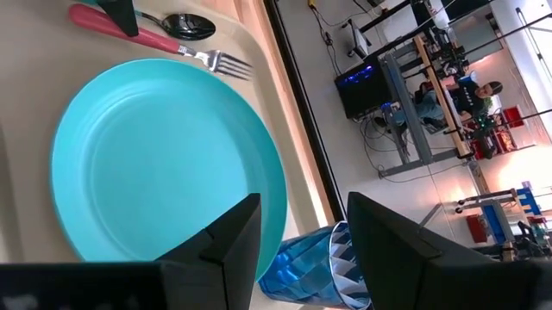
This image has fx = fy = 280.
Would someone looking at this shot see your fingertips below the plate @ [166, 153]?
Yes.
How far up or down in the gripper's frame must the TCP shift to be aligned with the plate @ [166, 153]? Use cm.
The gripper should go 4.3 centimeters down.
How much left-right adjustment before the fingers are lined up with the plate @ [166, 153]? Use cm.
Best guess: 13.0 centimeters to the left.
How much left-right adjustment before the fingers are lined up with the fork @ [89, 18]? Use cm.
Best guess: 18.9 centimeters to the left.
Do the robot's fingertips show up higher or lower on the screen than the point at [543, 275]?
In the photo, the robot's fingertips appear higher than the point at [543, 275].
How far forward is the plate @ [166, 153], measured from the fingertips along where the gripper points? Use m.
Close to 0.173 meters.
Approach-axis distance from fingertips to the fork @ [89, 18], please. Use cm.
Looks like 18.7 centimeters.
